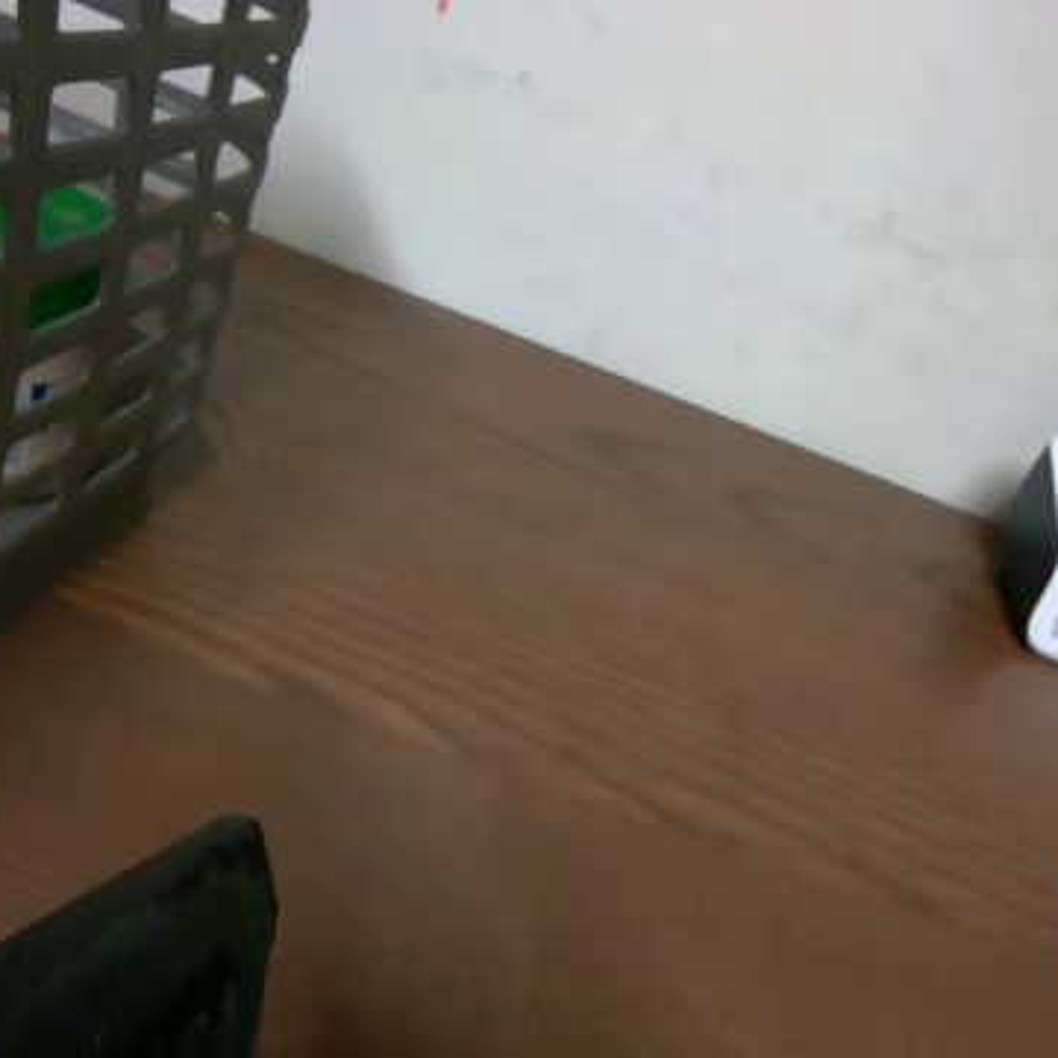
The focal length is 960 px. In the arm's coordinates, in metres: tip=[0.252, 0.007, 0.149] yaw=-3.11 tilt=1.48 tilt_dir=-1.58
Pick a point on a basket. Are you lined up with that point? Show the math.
Basket: at (130, 74)
Where the gripper would land if lowered straight down: below the picture
Error right in the picture ≈ -0.131 m
Error up in the picture ≈ 0.169 m
Picture right, in the arm's axes = (cos(yaw), sin(yaw)) = (cos(-3.11), sin(-3.11)) = (-1.000, -0.032)
Picture up, in the arm's axes = (-sin(yaw), cos(yaw)) = (0.032, -1.000)
Move = error right × picture right + error up × picture up = -0.131 × (-1.000, -0.032) + 0.169 × (0.032, -1.000) = (0.136, -0.165) m
Target = tip + move = (0.252, 0.007) + (0.136, -0.165) = (0.388, -0.158) m
Distance to move = √(0.136² + (-0.165)²) = 0.214 m
Lined up (within 0.02 m)? 0.214 ≥ 0.02, so no
